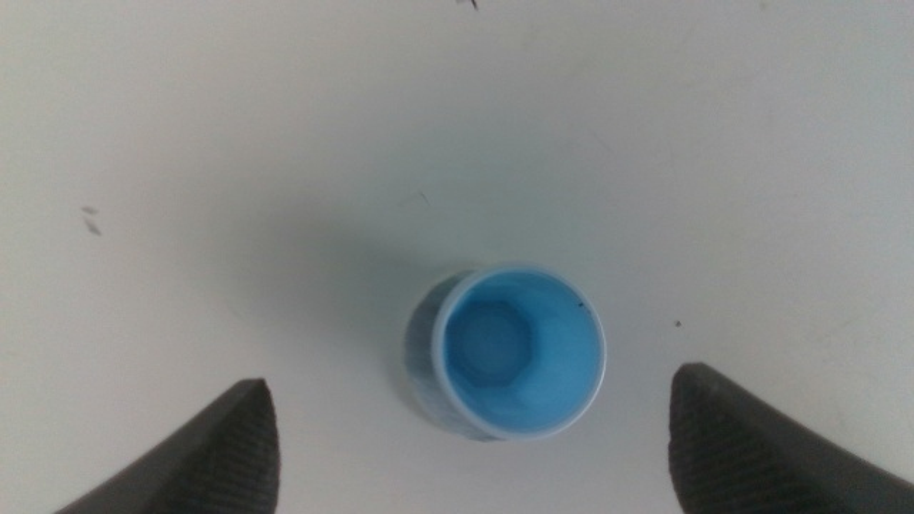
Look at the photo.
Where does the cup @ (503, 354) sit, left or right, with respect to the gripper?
Right, no doubt.

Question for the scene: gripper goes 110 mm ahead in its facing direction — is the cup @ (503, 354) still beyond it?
yes

